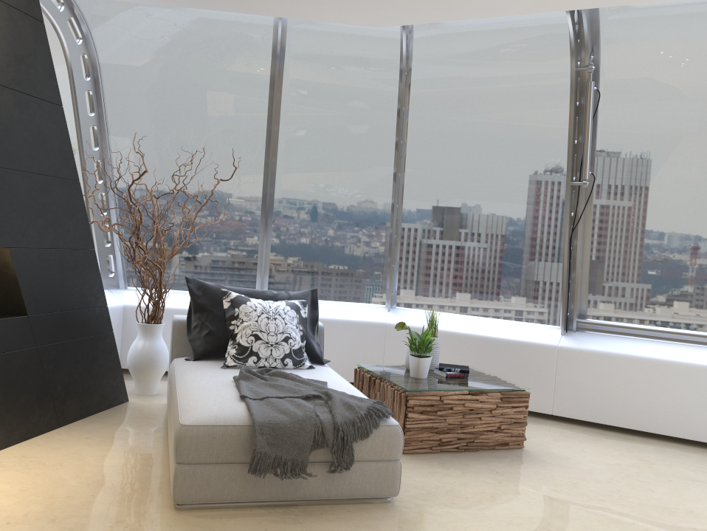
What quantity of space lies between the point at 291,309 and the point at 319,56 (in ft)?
7.92

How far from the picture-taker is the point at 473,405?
4366mm

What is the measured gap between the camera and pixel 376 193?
20.5 ft

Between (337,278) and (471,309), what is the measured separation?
133 cm

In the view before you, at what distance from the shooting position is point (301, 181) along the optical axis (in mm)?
6141

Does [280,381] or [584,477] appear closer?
[280,381]

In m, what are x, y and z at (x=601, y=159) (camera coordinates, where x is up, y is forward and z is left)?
(0.86, 5.36, -2.02)

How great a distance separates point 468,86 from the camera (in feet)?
18.6

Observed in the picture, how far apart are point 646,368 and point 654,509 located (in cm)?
170

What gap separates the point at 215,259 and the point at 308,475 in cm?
353

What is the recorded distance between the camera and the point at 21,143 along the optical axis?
3.67 m

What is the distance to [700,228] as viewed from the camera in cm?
518

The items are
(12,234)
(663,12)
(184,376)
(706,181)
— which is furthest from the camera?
(706,181)

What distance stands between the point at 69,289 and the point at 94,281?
264 mm

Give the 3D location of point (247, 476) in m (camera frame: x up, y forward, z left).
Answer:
(-1.02, 3.16, 0.51)

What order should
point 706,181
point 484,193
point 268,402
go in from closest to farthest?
1. point 268,402
2. point 706,181
3. point 484,193

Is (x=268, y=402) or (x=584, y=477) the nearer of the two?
(x=268, y=402)

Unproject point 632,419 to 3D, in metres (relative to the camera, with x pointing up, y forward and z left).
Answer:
(-1.20, 5.16, -2.18)

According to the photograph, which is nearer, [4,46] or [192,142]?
[4,46]

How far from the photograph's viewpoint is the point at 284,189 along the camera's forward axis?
615 cm

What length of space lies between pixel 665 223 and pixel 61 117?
451cm

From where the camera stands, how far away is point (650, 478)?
416 centimetres

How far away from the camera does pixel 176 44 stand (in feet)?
18.4
